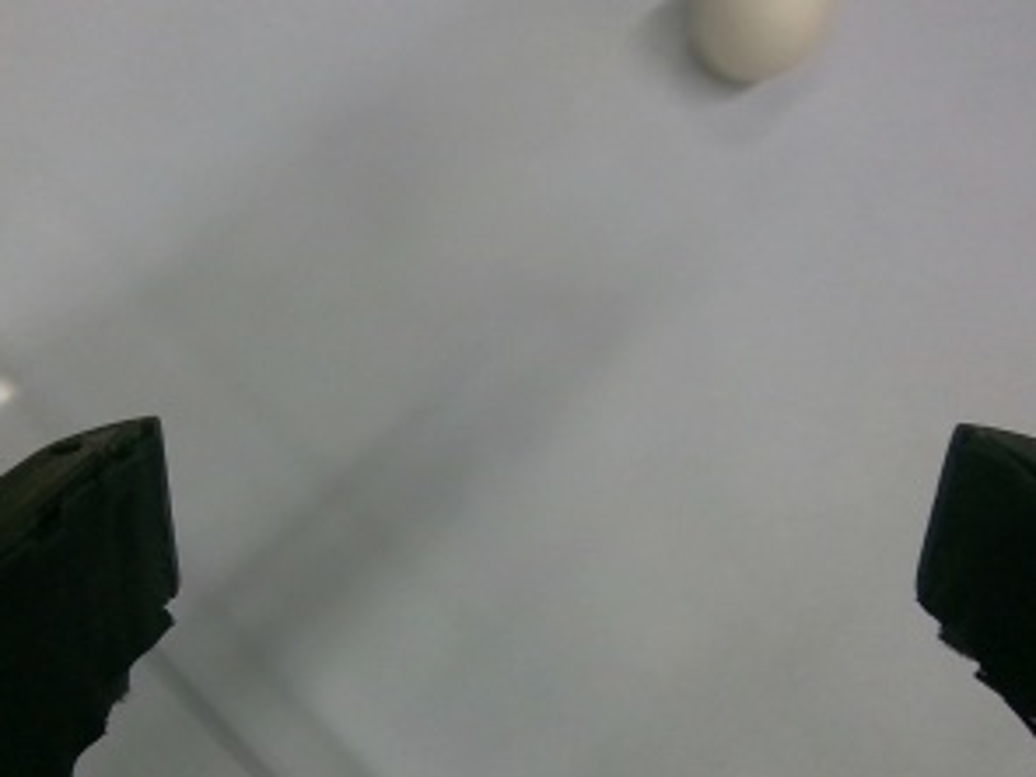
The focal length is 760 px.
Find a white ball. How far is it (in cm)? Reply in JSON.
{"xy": [757, 36], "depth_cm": 22.9}
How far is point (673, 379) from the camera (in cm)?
24.1
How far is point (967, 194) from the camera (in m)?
0.259
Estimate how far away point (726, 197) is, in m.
0.251
